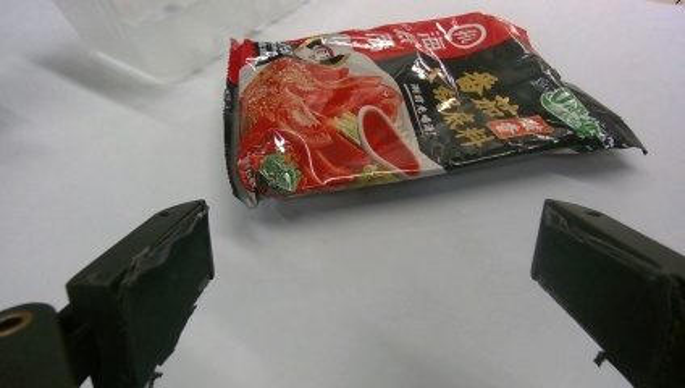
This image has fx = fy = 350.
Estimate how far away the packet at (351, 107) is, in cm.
21.2
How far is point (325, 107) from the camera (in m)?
0.198
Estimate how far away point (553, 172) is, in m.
0.204
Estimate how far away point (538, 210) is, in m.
0.188
